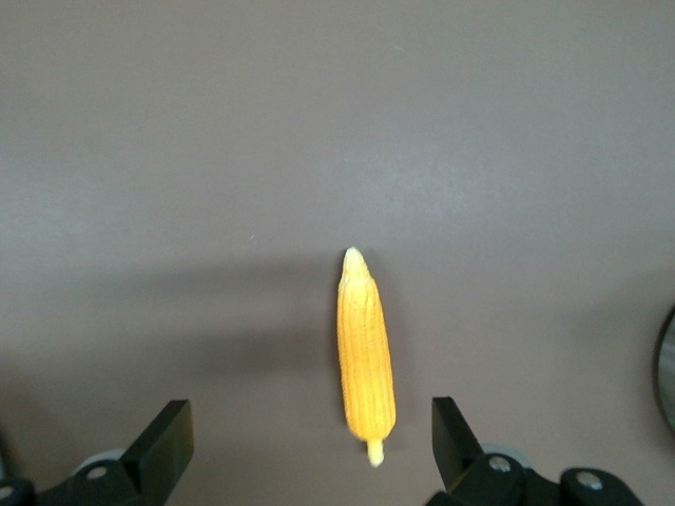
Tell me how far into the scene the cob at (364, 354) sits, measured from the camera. 36.7 centimetres
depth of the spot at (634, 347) 40.0 centimetres
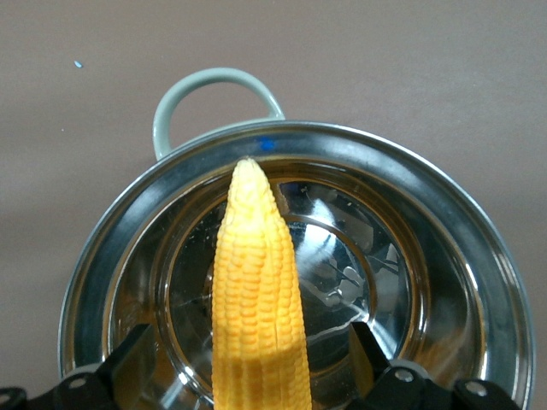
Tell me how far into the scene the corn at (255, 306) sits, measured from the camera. 14.8 centimetres
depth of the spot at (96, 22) 28.6 centimetres
